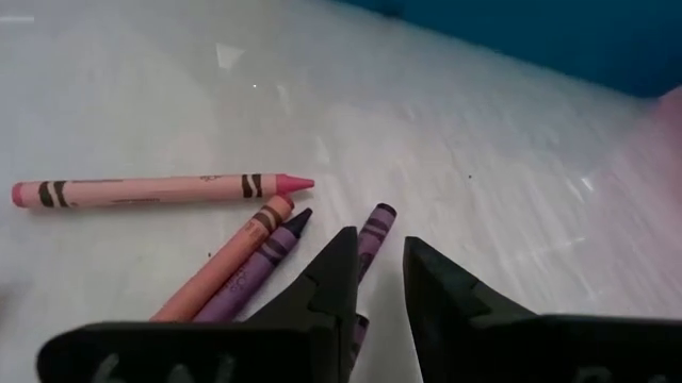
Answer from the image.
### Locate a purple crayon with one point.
[373, 229]

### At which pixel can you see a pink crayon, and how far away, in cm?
[160, 192], 10.5 centimeters

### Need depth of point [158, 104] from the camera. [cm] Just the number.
13.1

